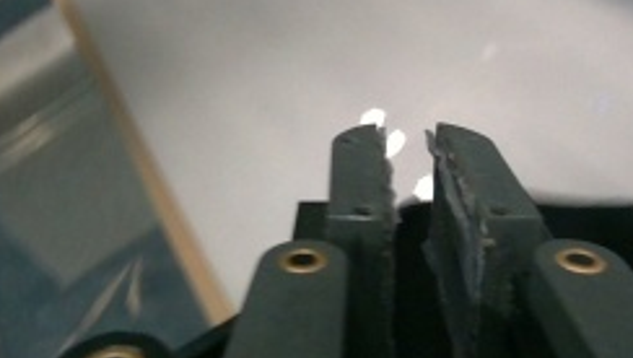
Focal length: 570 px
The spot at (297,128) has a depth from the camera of 0.18 m.
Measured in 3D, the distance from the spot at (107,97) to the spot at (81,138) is 0.02 m.
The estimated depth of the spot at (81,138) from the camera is 0.22 m.
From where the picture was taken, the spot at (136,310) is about 0.17 m away.
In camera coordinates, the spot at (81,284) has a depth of 0.18 m.
